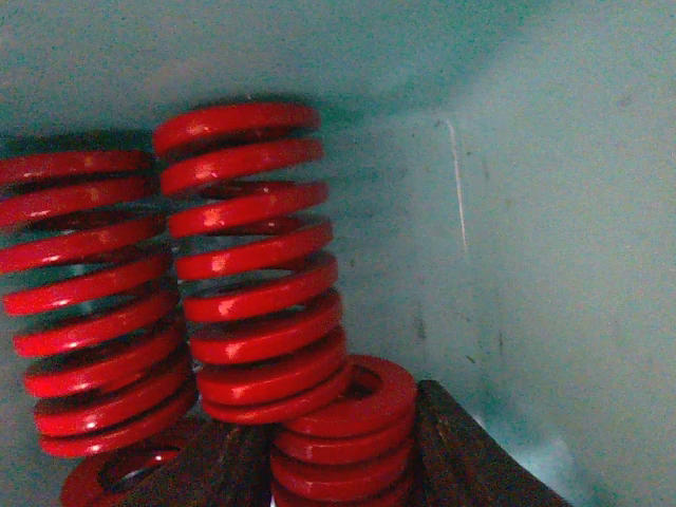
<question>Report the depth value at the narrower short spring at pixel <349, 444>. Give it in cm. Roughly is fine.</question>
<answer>7 cm</answer>
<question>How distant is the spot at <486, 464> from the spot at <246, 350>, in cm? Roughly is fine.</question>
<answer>4 cm</answer>
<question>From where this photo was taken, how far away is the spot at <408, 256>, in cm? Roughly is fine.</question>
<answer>10 cm</answer>
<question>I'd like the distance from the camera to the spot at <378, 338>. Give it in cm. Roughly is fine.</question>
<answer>10 cm</answer>
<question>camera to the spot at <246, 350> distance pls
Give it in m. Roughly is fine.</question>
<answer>0.07 m</answer>
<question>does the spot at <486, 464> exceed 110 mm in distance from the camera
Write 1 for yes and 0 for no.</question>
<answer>0</answer>
